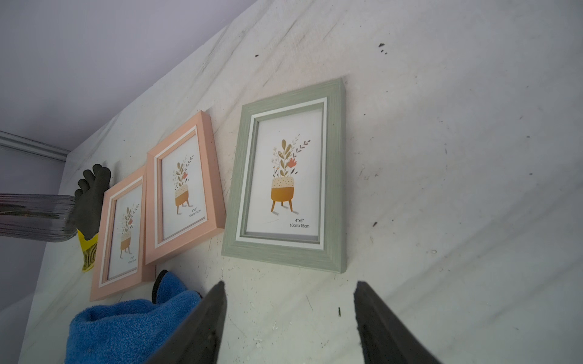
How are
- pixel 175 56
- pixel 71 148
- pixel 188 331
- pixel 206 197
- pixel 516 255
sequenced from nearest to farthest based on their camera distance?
pixel 188 331
pixel 516 255
pixel 206 197
pixel 175 56
pixel 71 148

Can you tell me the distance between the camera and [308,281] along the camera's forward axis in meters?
0.215

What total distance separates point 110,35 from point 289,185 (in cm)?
48.9

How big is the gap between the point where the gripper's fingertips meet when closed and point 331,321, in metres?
0.132

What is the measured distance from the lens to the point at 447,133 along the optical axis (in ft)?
0.625

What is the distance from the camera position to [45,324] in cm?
45.2

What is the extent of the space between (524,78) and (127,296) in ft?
1.880

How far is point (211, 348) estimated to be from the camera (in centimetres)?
8.1

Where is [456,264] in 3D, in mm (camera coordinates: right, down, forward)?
(136, 63, 165)

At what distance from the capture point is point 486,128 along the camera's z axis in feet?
0.584

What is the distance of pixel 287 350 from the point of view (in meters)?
0.206

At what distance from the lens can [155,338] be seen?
21.7 cm

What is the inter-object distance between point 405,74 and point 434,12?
0.074 metres

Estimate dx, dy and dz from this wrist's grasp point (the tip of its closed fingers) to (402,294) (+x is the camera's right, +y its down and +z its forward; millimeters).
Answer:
(98, 42, 80)

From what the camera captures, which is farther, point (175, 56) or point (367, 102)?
point (175, 56)

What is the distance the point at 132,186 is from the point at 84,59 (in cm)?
29.5

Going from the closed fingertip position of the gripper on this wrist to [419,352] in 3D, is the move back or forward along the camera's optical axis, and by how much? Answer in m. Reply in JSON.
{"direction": "back", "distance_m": 0.036}

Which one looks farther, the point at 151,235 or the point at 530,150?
the point at 151,235

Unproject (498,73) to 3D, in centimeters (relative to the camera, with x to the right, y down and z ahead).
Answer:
(19.1, -8.9, 18.4)

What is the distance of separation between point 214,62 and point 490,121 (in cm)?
43.1

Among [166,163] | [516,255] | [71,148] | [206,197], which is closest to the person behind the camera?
[516,255]

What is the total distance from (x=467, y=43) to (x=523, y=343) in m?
0.240

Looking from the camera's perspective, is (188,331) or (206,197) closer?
(188,331)

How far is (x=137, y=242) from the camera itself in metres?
0.359

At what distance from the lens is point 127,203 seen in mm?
411

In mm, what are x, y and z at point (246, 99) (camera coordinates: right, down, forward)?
(-68, -121, 333)

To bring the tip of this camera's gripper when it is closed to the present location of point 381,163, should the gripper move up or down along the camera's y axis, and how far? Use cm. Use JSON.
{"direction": "up", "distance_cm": 6.6}
